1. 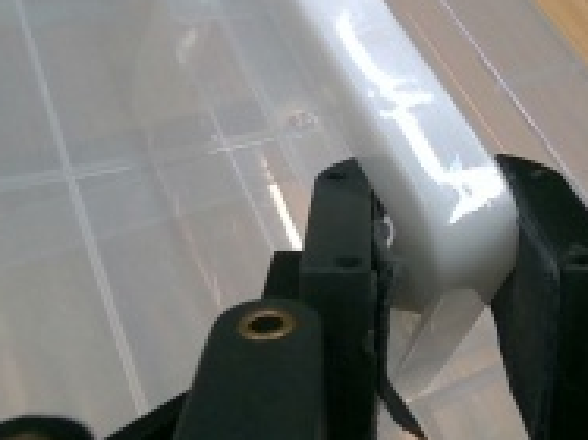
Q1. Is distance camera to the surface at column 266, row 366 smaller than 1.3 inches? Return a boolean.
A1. false

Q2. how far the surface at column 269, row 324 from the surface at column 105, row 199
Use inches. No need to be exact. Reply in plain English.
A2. ~9 inches

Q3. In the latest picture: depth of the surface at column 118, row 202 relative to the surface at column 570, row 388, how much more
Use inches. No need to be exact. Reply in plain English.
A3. The surface at column 118, row 202 is farther by 9 inches.

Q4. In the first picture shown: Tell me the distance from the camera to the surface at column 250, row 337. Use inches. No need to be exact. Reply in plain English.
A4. 3 inches from the camera.

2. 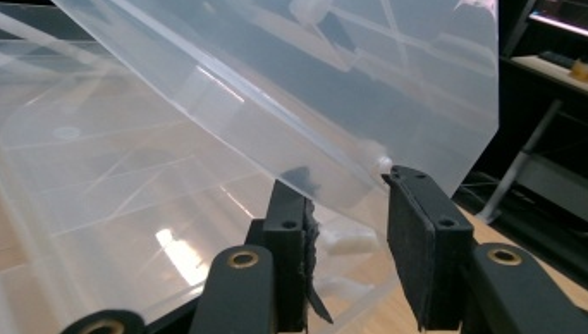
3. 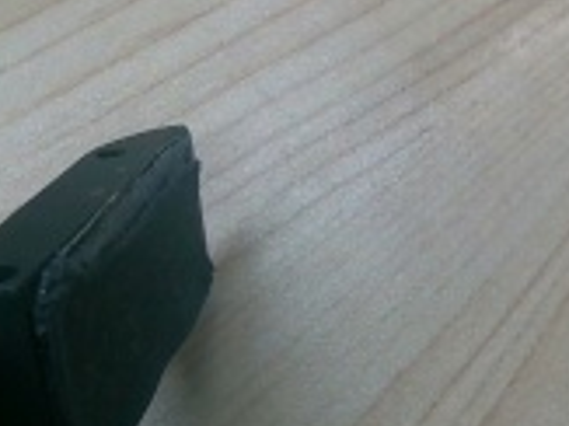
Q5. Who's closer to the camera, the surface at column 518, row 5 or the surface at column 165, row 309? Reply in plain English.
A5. The nearer one is the surface at column 165, row 309.

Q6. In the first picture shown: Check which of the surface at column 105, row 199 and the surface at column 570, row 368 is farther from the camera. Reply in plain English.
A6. Looks like the surface at column 105, row 199.

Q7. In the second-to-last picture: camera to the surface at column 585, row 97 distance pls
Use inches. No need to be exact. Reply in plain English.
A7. Its depth is about 35 inches.

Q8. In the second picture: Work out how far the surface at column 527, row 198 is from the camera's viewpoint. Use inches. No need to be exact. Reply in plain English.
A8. It's roughly 74 inches from the lens.

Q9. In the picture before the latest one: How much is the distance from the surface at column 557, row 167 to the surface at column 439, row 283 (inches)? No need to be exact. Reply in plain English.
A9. It's about 66 inches.

